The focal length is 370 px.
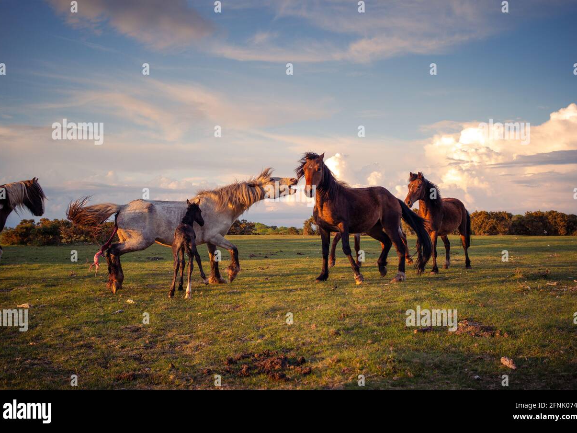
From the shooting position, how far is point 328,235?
1014 centimetres

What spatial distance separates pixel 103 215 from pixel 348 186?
657 centimetres

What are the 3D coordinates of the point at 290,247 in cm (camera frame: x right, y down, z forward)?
(11, 182, 2202)

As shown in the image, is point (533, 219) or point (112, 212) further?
point (533, 219)

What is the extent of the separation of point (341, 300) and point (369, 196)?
11.6 feet

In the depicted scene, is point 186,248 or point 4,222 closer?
point 186,248

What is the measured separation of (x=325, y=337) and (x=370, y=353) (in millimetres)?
889

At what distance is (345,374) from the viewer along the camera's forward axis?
4.27m

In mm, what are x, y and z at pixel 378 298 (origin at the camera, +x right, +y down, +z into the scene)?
(1893, 1727, 7855)

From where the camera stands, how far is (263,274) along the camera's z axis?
1168 centimetres

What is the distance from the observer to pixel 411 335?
5538mm

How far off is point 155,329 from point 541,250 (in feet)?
61.6

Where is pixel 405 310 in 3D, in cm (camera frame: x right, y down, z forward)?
(217, 173, 690)

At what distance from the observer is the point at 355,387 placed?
3.91m

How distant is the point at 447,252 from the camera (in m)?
12.5

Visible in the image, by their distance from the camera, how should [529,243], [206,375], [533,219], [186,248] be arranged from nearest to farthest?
[206,375] → [186,248] → [529,243] → [533,219]

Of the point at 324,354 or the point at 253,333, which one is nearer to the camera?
the point at 324,354

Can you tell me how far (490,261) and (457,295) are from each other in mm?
7020

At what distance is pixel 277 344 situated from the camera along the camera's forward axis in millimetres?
5360

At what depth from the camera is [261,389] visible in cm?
404

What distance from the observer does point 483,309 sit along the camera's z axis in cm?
684

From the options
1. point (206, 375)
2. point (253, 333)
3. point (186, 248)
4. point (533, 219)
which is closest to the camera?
point (206, 375)

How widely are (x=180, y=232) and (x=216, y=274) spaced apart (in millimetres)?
1842
